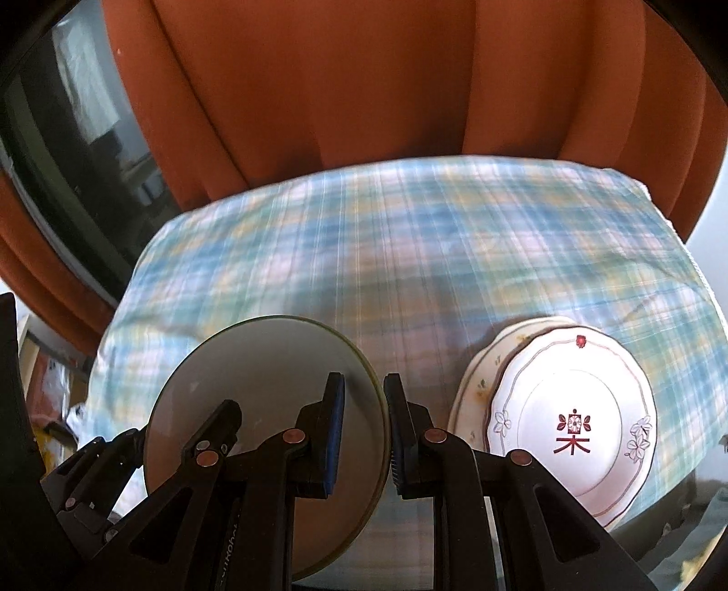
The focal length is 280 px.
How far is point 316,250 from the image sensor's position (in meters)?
0.353

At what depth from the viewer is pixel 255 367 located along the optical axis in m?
0.129

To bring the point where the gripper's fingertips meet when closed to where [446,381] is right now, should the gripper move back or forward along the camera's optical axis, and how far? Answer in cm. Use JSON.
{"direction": "forward", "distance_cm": 10.2}

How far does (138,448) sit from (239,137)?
1.591 feet

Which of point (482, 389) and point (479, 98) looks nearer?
point (482, 389)

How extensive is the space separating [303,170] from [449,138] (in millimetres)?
278

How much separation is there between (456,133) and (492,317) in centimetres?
35.5

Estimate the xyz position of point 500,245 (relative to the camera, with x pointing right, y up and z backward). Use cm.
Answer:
(17.5, 8.3, -31.4)

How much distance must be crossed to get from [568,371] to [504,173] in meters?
0.372

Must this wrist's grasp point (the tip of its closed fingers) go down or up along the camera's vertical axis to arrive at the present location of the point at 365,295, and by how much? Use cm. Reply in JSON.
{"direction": "up", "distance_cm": 5.4}

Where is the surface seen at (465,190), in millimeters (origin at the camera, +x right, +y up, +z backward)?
(165, 191, -390)

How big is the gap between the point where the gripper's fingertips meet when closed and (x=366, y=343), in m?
0.137

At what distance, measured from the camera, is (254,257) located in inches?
14.44

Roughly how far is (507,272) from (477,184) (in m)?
0.198

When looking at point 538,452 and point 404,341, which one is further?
point 404,341

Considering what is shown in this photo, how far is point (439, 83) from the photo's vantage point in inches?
12.86

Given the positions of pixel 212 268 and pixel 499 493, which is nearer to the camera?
pixel 499 493

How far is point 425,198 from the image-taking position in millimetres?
388

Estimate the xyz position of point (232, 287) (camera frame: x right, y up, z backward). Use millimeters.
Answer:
(-169, 31, -339)

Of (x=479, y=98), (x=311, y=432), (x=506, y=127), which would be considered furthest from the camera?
(x=506, y=127)

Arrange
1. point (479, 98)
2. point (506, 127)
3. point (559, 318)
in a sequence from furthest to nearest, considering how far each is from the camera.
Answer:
point (506, 127) → point (479, 98) → point (559, 318)

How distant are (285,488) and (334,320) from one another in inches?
9.11

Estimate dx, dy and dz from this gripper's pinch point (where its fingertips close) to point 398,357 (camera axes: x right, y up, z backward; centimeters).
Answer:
(3.3, -0.5, -12.3)

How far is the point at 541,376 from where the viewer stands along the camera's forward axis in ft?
0.630

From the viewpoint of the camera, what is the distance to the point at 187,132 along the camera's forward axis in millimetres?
352

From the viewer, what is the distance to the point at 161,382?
0.270 m

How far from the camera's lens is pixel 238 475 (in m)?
0.064
